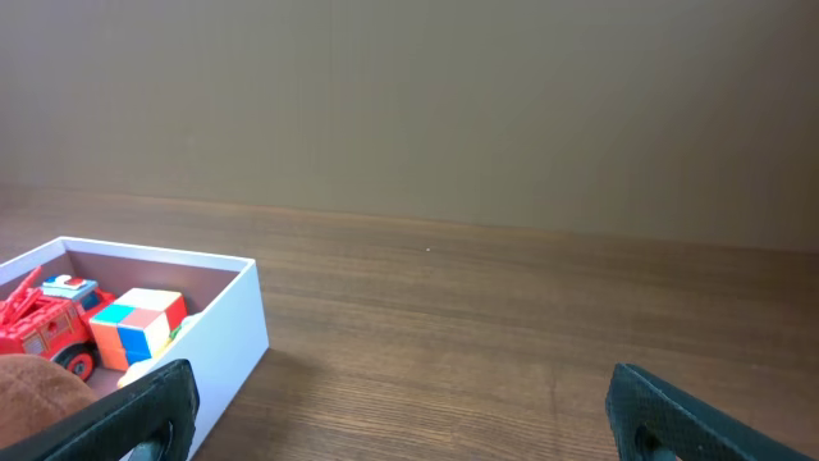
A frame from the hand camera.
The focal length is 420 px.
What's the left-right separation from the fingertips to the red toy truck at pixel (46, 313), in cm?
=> Just about 26.6 centimeters to the left.
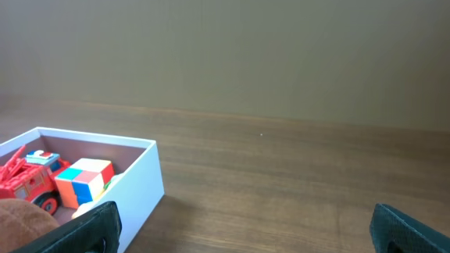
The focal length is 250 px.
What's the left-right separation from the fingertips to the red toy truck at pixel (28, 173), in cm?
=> Just about 26.7 centimeters to the left.
